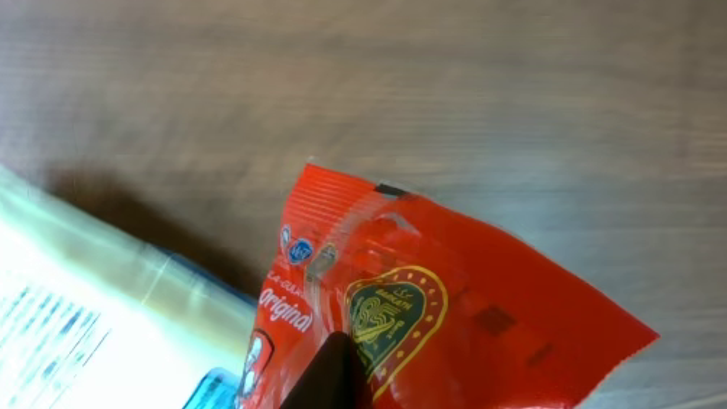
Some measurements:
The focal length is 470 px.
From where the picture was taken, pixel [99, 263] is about 15.8 centimetres away.
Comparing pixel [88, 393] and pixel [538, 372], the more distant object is pixel [88, 393].
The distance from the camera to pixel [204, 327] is 16.8 centimetres.
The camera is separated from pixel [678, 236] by 23.0 centimetres.
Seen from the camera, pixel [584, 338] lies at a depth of 7.1 centimetres.
